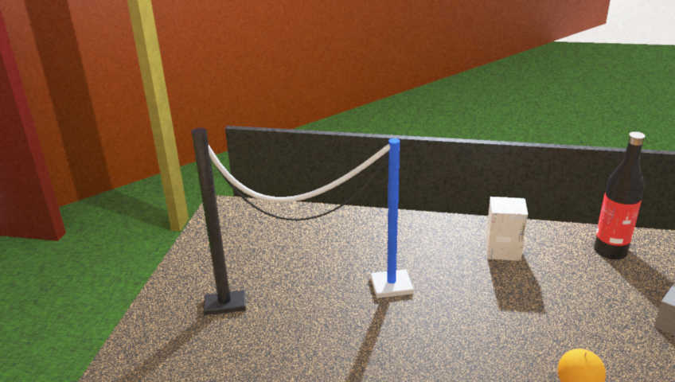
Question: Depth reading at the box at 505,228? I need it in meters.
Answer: About 1.46 meters from the camera.

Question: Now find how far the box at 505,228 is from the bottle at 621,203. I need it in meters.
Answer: It comes to 0.25 meters.

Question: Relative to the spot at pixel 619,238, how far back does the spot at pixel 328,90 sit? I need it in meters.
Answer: About 2.75 meters.

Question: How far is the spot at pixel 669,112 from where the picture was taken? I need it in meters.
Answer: Depth: 4.22 meters.

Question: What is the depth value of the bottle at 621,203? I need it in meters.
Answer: About 1.42 meters.

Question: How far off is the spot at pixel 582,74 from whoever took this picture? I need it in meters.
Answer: About 4.84 meters from the camera.

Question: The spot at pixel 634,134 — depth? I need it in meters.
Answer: The camera is 1.38 meters from the spot at pixel 634,134.

